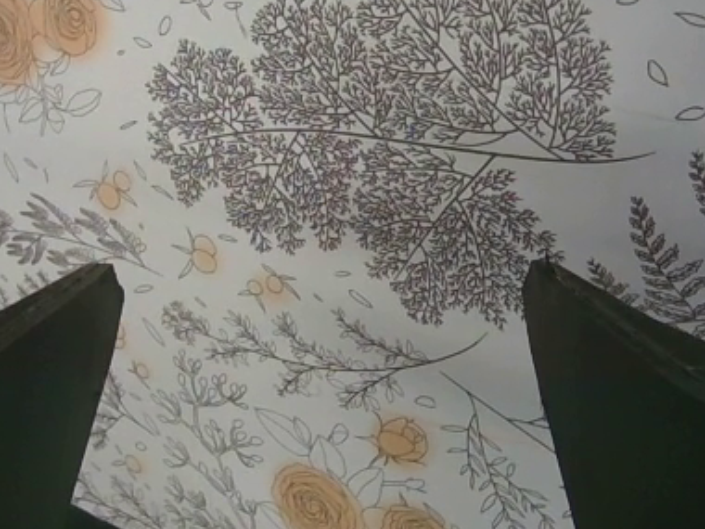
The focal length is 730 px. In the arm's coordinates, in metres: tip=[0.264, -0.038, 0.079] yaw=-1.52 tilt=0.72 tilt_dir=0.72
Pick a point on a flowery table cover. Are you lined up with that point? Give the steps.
Flowery table cover: pixel (316, 28)
Going straight down, the gripper lands at: (443, 182)
Offset right in the image ≈ -0.040 m
Offset up in the image ≈ 0.040 m
Image right, in the arm's axes = (cos(yaw), sin(yaw)) = (cos(-1.52), sin(-1.52)) = (0.051, -0.999)
Image up, in the arm's axes = (-sin(yaw), cos(yaw)) = (0.999, 0.051)
Move = offset right × image right + offset up × image up = -0.040 × (0.051, -0.999) + 0.040 × (0.999, 0.051) = (0.038, 0.042) m
Goal = tip + move = (0.264, -0.038) + (0.038, 0.042) = (0.302, 0.004) m
Distance to move = √(0.038² + 0.042²) = 0.057 m
Lined up (within 0.02 m)? 0.057 ≥ 0.02, so no
